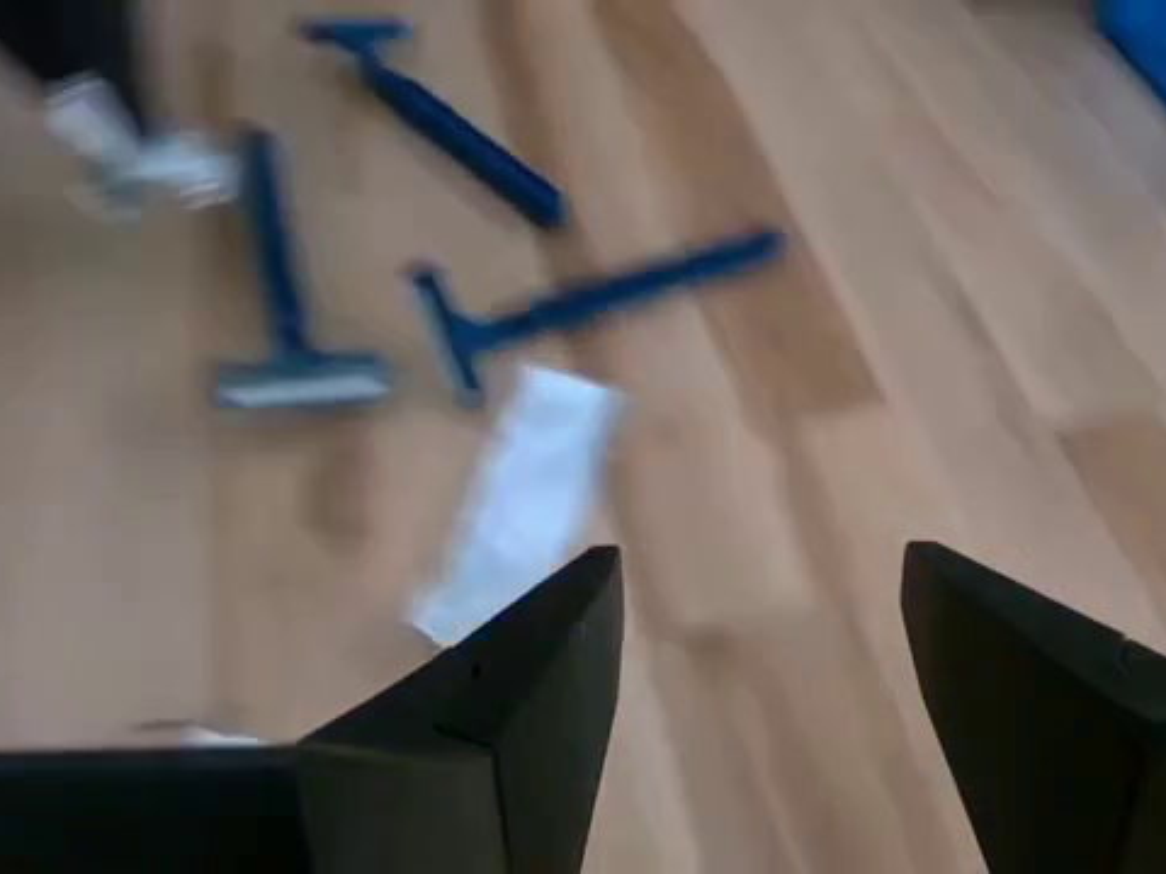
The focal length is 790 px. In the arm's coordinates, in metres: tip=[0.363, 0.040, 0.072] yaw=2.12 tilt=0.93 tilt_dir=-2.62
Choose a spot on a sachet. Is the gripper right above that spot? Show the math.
Sachet: at (139, 166)
Spot straight below the gripper: (726, 715)
Offset right in the picture ≈ -0.155 m
Offset up in the picture ≈ 0.123 m
Picture right, in the arm's axes = (cos(yaw), sin(yaw)) = (cos(2.12), sin(2.12)) = (-0.522, 0.853)
Picture up, in the arm's axes = (-sin(yaw), cos(yaw)) = (-0.853, -0.522)
Move = offset right * picture right + offset up * picture up = -0.155 * (-0.522, 0.853) + 0.123 * (-0.853, -0.522) = (-0.024, -0.196) m
New position = tip + move = (0.363, 0.040) + (-0.024, -0.196) = (0.339, -0.156) m
Length of the move = sqrt((-0.024)^2 + (-0.196)^2) = 0.197 m
Lined up (within 0.02 m)? 0.197 >= 0.02, so no
